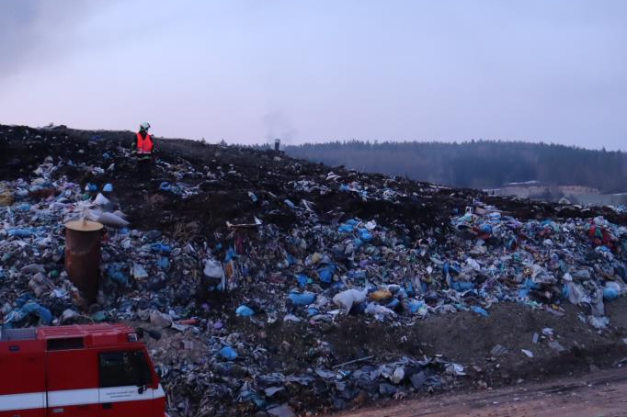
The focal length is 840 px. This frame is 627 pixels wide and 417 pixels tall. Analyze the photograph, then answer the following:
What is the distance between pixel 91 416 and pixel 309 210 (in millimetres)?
10110

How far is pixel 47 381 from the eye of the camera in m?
10.2

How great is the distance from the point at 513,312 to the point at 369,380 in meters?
4.29

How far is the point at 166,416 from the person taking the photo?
471 inches

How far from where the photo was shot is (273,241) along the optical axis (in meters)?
17.9

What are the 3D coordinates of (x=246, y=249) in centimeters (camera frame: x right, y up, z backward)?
(-136, -84, -1752)

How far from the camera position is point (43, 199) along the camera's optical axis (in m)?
18.4

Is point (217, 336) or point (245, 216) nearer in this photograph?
point (217, 336)

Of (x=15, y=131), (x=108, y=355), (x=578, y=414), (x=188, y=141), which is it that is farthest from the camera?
(x=188, y=141)

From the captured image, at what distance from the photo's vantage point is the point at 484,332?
1723 cm

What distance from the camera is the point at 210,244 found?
1732 centimetres

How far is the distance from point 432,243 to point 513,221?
3.11 metres

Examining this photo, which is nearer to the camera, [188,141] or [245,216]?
[245,216]

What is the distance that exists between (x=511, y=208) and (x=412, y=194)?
2.88m

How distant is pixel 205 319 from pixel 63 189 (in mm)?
5218

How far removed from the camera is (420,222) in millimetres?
20541

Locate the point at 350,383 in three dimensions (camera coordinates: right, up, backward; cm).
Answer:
(68, -314, -1518)

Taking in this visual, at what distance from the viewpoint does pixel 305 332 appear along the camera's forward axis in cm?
1594

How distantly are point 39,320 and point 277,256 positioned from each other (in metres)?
4.99

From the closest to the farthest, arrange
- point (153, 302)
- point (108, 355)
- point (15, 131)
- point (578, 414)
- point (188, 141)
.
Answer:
point (108, 355), point (578, 414), point (153, 302), point (15, 131), point (188, 141)

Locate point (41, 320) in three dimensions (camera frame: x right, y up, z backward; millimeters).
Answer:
(-4664, -1922, -14838)

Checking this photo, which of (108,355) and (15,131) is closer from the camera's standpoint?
(108,355)

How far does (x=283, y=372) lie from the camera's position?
15.1 metres
